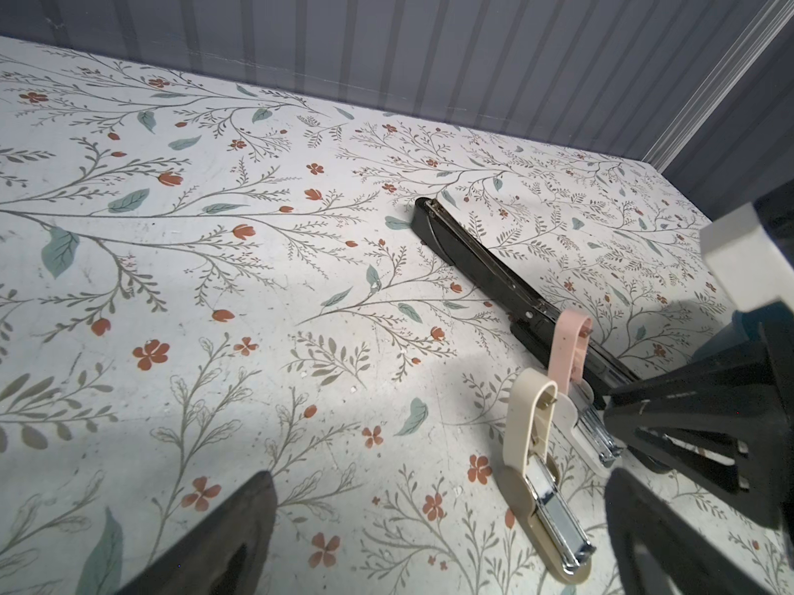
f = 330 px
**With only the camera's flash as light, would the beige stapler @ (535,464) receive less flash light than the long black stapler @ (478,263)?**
no

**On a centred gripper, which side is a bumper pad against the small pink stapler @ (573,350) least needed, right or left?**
left

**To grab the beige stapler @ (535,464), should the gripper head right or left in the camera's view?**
right

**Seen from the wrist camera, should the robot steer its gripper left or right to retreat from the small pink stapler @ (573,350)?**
left

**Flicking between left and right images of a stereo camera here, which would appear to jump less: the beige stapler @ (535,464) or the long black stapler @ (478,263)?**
the long black stapler

